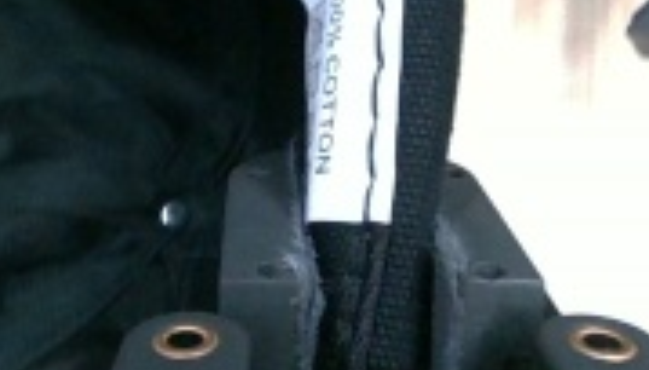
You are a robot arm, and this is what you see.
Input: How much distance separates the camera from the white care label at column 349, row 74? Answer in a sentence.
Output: The depth is 86 mm.
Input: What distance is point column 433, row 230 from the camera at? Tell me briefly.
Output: Maybe 85 mm.
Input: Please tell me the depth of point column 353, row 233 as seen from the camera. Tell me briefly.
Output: Roughly 85 mm.
